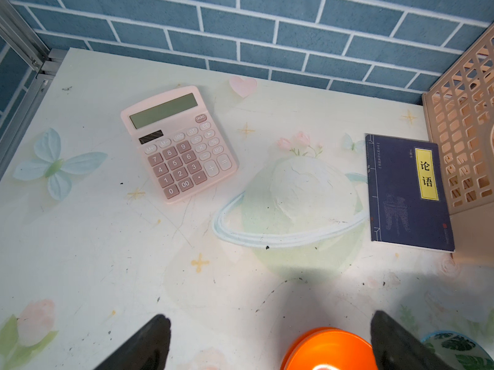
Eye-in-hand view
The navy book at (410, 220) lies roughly 33.0 cm from the fingertips.
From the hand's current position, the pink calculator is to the left.
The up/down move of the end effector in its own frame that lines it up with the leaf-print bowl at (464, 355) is 18.2 cm down.
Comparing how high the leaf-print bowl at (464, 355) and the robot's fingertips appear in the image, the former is lower.
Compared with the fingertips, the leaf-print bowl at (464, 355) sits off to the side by 23.5 cm to the right.
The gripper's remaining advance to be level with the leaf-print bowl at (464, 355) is 7.9 cm.
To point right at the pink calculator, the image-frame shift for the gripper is up.
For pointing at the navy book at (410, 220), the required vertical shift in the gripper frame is down.
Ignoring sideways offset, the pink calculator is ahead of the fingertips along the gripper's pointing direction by 24.8 cm.
